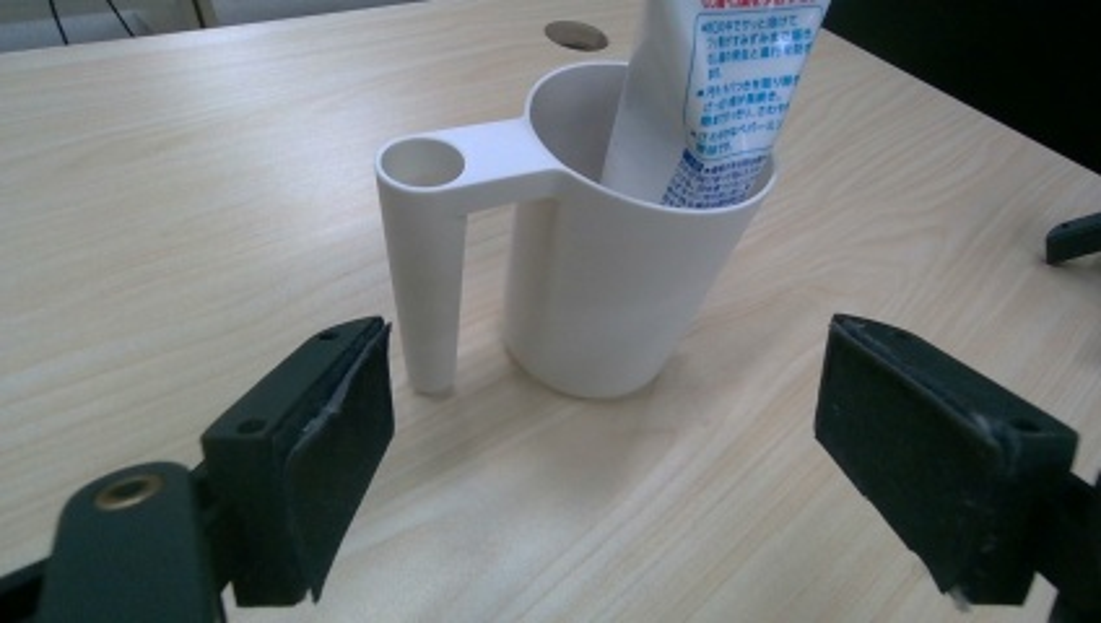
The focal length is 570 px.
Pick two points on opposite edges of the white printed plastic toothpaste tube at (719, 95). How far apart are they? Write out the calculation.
Physical size ≈ 4.0 cm
Edge pixels: (630, 69), (782, 114)
Size in pixels = √((782 - 630)² + (114 - 69)²) = 159 px
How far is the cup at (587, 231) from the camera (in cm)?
15.4
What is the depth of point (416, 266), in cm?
14.9
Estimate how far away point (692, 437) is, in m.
0.21
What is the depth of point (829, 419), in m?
0.09
